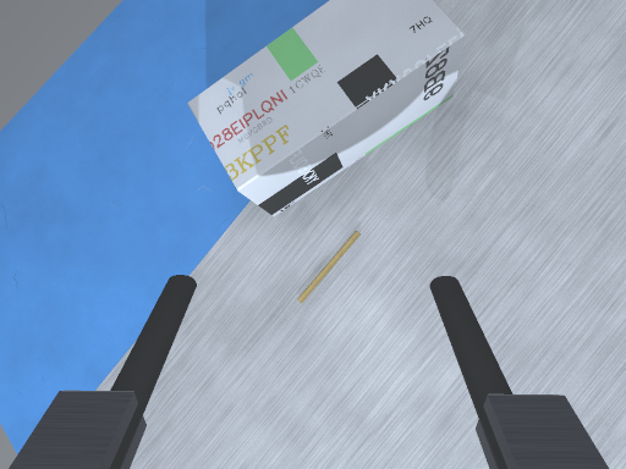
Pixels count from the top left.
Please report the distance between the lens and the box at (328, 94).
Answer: 18 cm.
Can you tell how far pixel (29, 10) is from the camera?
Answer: 137 cm.
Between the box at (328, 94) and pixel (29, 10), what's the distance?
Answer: 171 cm.
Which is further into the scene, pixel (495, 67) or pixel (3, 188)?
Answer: Pixel (3, 188).
